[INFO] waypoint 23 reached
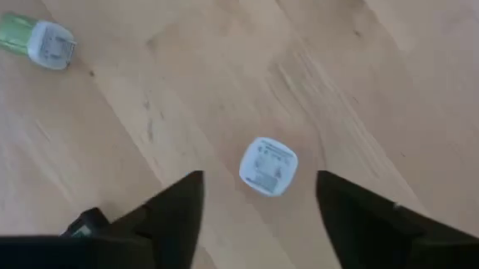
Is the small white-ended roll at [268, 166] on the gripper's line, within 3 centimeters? Yep
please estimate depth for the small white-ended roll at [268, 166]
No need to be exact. About 15 centimeters
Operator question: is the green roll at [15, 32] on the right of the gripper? Nope
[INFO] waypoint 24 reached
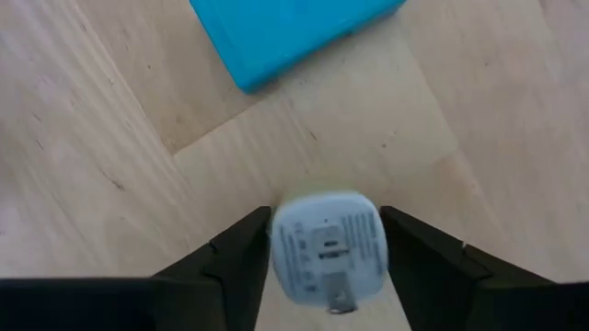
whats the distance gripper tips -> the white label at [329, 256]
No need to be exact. About 3 centimeters
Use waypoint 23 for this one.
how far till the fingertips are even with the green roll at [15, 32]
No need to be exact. About 8 centimeters
